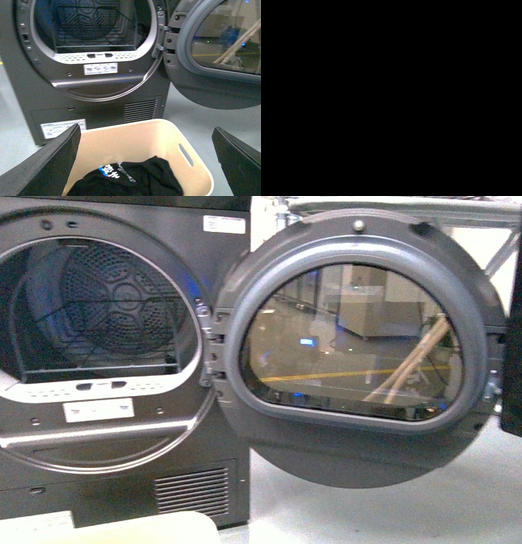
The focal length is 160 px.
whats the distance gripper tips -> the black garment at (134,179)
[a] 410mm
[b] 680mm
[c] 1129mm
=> [a]
